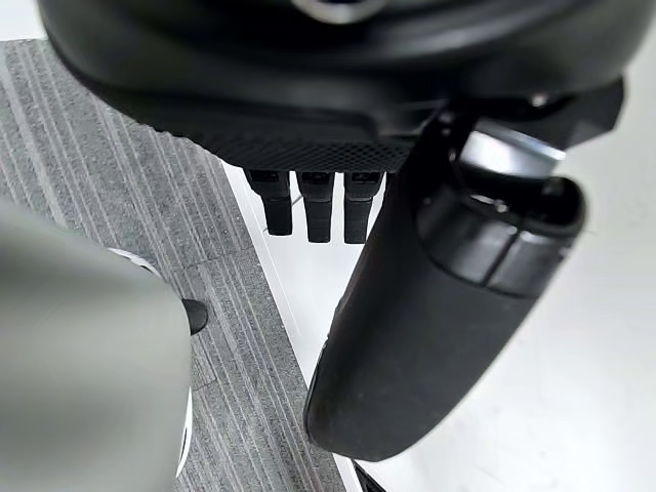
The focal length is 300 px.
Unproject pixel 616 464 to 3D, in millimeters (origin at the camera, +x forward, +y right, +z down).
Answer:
(129, 118, 88)

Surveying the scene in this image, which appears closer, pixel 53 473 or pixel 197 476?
pixel 53 473

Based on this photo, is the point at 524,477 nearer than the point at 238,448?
Yes

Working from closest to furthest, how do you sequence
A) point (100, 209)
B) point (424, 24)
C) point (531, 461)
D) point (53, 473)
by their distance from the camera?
1. point (424, 24)
2. point (53, 473)
3. point (531, 461)
4. point (100, 209)

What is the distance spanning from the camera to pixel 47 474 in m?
0.098

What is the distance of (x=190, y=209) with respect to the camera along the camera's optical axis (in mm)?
558

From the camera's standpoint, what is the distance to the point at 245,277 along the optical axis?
1.937 ft

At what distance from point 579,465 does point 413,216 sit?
0.599ft

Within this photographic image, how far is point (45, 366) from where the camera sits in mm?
115

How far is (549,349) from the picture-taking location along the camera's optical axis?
0.462 feet

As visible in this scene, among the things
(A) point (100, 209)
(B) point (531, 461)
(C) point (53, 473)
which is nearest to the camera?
(C) point (53, 473)

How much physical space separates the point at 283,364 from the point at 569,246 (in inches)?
24.55

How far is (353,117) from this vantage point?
0.050 meters

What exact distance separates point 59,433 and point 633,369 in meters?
0.211

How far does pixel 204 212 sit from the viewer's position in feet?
1.863

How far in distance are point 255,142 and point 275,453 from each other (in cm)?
66.3

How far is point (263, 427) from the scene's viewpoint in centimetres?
58.4

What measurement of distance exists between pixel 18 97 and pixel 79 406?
614 millimetres

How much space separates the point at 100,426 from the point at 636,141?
218mm

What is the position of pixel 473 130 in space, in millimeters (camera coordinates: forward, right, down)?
(42, 18, -18)

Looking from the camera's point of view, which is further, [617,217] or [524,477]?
[524,477]

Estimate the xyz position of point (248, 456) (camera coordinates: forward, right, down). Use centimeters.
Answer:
(56.7, -17.4, 36.3)

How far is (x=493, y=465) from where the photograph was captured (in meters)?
0.206
